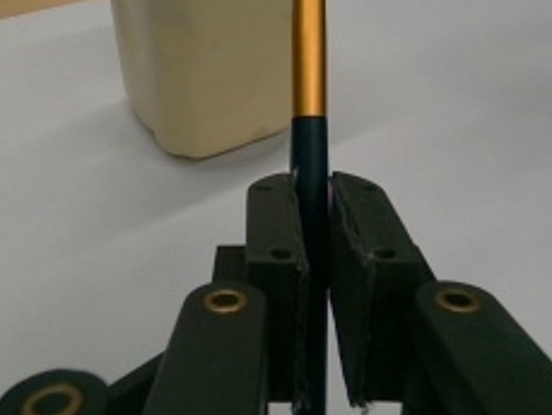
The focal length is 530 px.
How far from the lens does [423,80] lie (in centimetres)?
34.0

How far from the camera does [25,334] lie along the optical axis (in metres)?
0.198

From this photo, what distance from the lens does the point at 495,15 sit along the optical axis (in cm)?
41.4

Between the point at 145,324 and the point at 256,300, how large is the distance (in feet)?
0.481

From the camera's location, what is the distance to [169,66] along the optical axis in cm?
22.3

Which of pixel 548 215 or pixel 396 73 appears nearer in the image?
pixel 548 215

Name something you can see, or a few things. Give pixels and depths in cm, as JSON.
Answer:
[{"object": "cup", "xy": [206, 32], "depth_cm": 21.2}, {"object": "brush", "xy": [307, 54], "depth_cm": 9.0}]

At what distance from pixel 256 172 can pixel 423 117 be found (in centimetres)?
11.2

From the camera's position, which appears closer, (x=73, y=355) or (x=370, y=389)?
(x=370, y=389)

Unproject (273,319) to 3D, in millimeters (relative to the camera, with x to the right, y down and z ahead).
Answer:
(0, 16, 76)

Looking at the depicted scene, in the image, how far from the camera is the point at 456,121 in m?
0.312

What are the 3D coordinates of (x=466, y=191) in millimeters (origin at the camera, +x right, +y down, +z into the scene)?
(97, -8, 271)

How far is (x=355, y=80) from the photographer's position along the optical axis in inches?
13.17

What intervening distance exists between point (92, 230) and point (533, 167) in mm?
231

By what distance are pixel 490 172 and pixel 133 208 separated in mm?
186

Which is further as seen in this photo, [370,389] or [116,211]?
[116,211]

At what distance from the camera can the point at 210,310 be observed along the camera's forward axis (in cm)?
6.9

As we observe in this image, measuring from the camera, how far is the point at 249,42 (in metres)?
0.228
